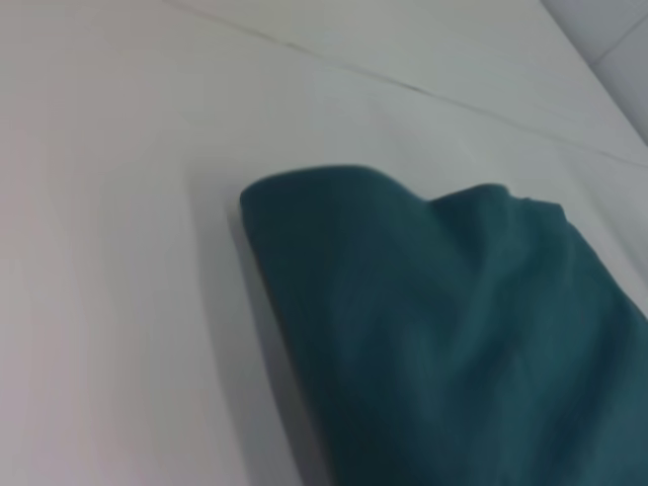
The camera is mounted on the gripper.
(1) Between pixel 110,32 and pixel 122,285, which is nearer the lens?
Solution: pixel 122,285
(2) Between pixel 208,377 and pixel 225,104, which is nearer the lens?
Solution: pixel 208,377
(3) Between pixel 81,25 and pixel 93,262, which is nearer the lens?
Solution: pixel 93,262
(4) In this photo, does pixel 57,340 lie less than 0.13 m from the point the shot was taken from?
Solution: no
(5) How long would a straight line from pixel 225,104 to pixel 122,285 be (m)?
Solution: roughly 0.129 m
